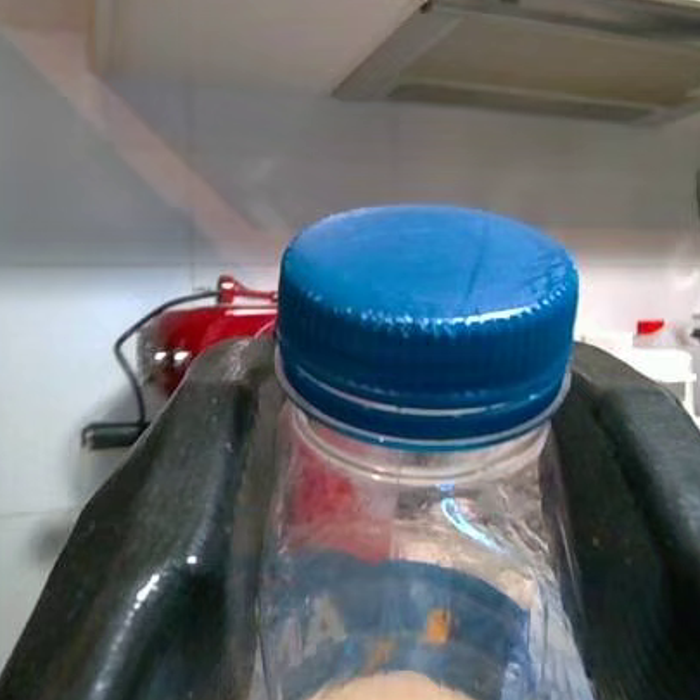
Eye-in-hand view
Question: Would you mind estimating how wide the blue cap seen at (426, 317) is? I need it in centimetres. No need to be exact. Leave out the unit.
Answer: 3

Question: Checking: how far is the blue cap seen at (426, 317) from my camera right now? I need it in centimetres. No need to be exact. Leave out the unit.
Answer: 6

